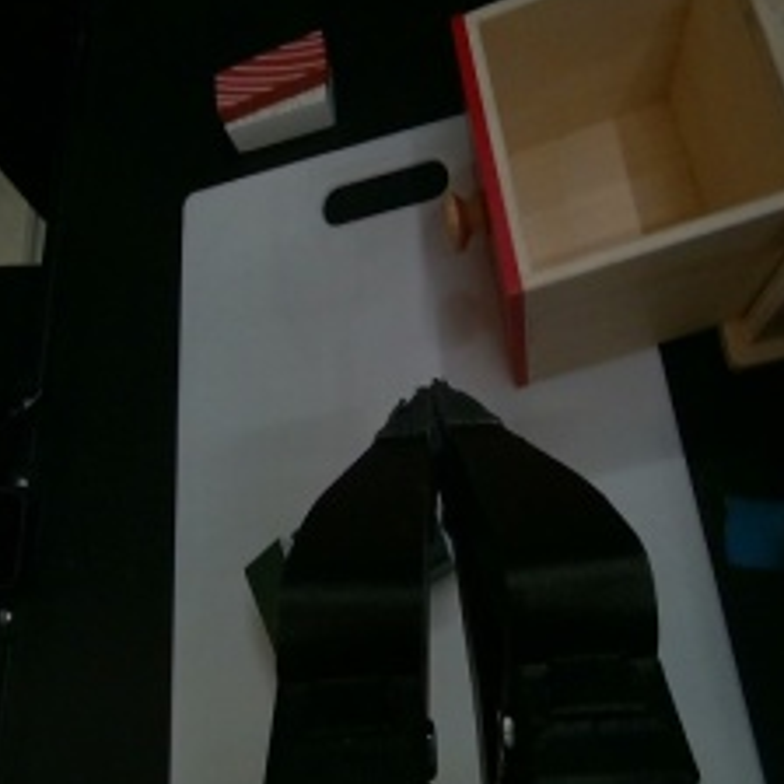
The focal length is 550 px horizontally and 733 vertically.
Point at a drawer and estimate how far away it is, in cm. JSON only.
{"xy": [642, 159], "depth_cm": 31.8}
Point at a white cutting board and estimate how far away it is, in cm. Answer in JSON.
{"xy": [302, 334], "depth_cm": 33.7}
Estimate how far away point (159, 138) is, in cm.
41.4
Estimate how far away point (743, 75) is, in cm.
23.8
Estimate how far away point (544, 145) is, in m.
0.33
